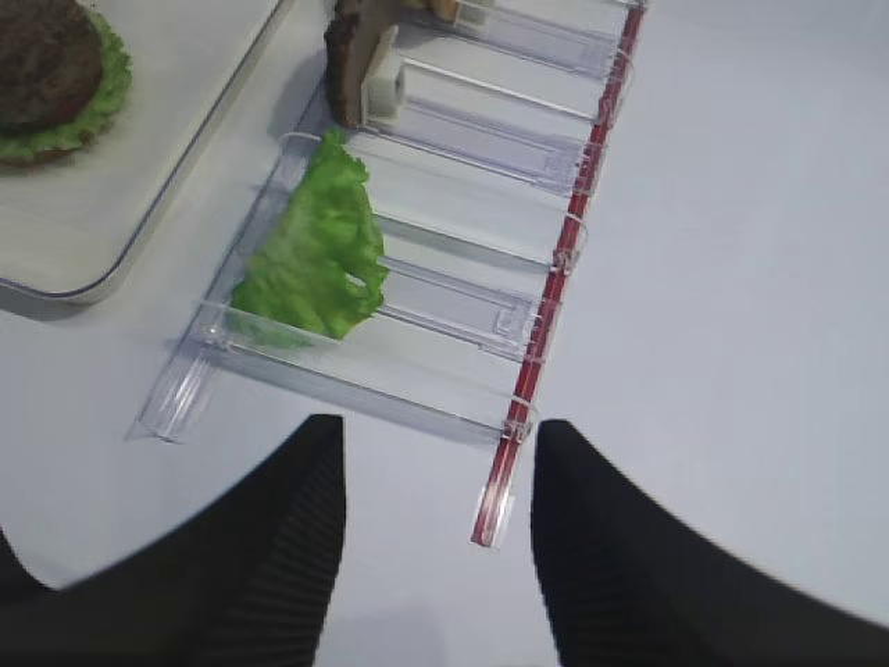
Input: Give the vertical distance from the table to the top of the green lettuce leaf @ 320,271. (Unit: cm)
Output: Its top is 9.2 centimetres up.
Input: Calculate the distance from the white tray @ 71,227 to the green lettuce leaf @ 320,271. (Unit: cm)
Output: Roughly 16.2 centimetres.
